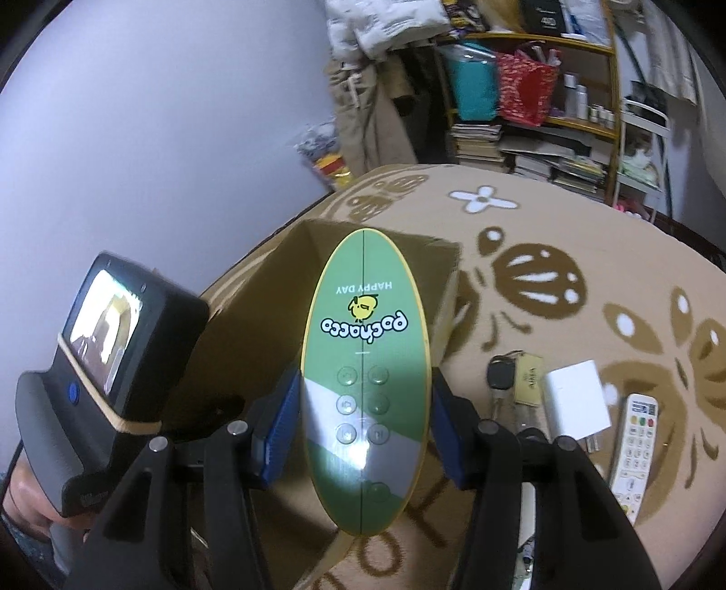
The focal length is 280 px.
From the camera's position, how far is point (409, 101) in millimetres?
981

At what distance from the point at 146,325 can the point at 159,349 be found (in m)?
0.011

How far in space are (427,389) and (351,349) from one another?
35 mm

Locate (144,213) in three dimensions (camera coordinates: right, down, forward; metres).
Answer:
(-0.855, -0.350, 0.819)

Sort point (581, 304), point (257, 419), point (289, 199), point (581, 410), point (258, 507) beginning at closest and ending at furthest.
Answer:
point (257, 419)
point (581, 410)
point (258, 507)
point (581, 304)
point (289, 199)

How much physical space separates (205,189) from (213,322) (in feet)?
3.485

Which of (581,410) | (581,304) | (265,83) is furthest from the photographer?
(265,83)

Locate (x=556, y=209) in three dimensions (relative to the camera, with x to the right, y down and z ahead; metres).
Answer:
(0.302, -0.142, 0.340)

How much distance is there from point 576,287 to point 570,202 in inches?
8.08

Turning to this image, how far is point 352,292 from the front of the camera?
13.0 centimetres

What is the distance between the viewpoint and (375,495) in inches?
3.49

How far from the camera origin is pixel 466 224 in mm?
363

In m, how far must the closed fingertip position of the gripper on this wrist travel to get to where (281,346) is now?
0.159

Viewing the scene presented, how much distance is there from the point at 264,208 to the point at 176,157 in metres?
0.488

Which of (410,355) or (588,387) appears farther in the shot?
(588,387)

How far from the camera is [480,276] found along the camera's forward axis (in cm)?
29.8

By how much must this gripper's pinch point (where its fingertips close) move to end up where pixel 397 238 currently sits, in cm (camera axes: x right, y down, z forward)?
(2.7, -8.6, 8.3)

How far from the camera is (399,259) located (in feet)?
0.438

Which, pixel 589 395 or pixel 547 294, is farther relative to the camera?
pixel 547 294

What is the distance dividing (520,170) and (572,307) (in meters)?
0.961

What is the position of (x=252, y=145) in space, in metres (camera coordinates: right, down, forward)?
(-0.473, -0.681, 1.017)

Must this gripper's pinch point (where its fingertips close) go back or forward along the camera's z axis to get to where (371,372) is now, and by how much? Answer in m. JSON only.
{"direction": "back", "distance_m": 0.019}

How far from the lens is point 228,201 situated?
3.480ft

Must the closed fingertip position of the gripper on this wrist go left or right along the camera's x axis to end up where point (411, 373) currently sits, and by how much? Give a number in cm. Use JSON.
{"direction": "right", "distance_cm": 1.9}

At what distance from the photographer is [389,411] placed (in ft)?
0.335

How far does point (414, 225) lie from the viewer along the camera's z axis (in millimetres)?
390

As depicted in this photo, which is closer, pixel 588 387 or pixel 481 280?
pixel 588 387
